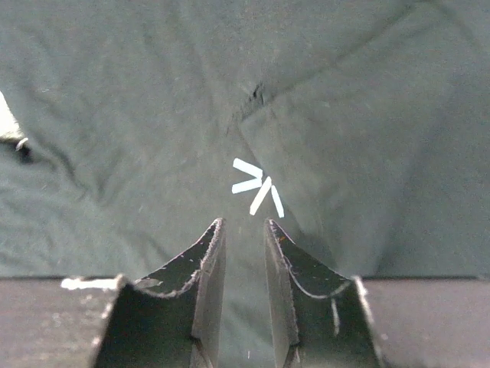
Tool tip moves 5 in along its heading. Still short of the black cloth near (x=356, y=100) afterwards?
No
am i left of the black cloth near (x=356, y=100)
Yes
